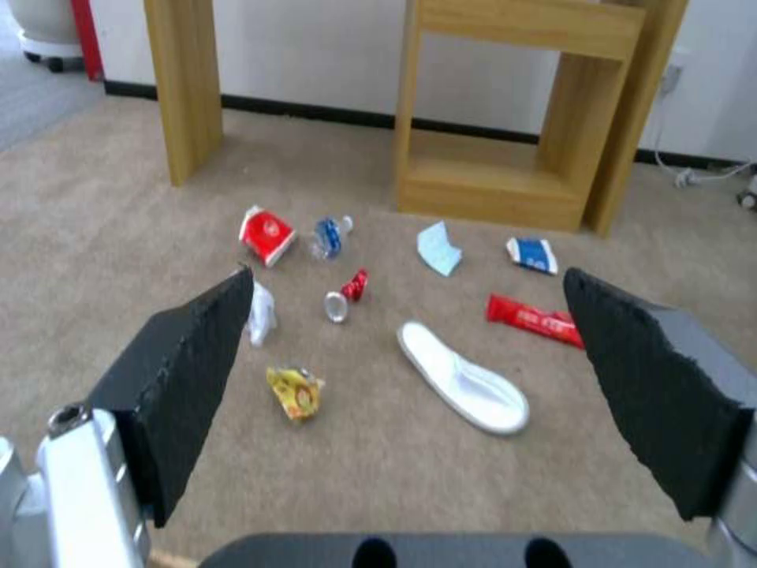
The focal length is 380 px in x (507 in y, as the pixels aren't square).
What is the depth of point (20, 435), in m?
0.559
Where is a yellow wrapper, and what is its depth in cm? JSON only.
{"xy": [298, 389], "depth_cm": 62.6}
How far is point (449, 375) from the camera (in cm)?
68.9
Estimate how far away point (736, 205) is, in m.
1.489
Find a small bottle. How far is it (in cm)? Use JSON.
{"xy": [327, 239], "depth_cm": 93.3}
